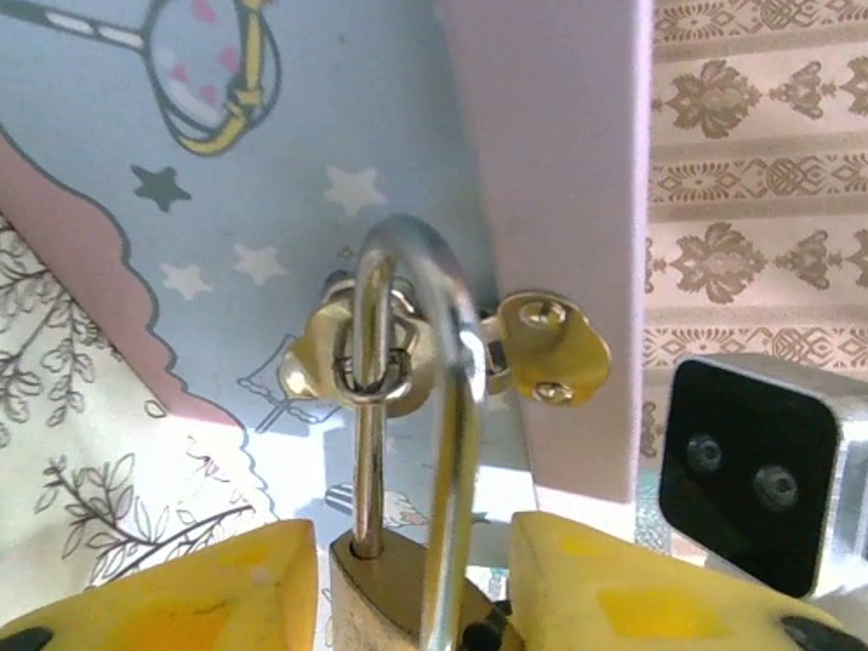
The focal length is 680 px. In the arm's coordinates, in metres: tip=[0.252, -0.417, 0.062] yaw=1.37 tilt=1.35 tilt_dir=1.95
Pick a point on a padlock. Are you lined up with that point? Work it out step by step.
Padlock: pixel (381, 622)
Going straight down, the gripper lands at: (381, 546)
Error right in the image ≈ -0.005 m
Error up in the image ≈ -0.008 m
Image right, in the arm's axes = (cos(yaw), sin(yaw)) = (cos(1.37), sin(1.37)) = (0.199, 0.980)
Image up, in the arm's axes = (-sin(yaw), cos(yaw)) = (-0.980, 0.199)
Move = error right × image right + error up × image up = -0.005 × (0.199, 0.980) + (-0.008) × (-0.980, 0.199) = (0.007, -0.006) m
Target = tip + move = (0.252, -0.417) + (0.007, -0.006) = (0.259, -0.423) m
Distance to move = √(0.007² + (-0.006)²) = 0.009 m
Lined up (within 0.02 m)? 0.009 < 0.02, so yes
